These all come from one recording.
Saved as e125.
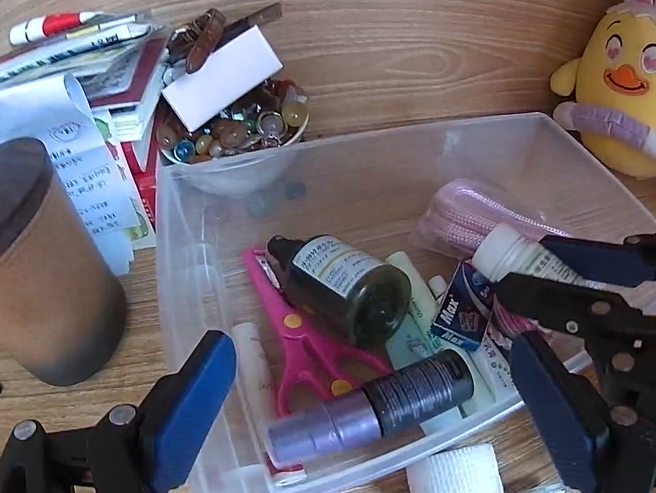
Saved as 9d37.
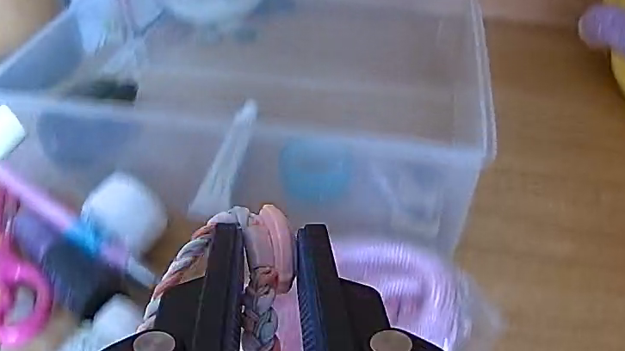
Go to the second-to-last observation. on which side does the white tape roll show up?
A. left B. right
B. right
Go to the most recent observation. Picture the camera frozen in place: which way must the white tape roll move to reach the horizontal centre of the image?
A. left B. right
B. right
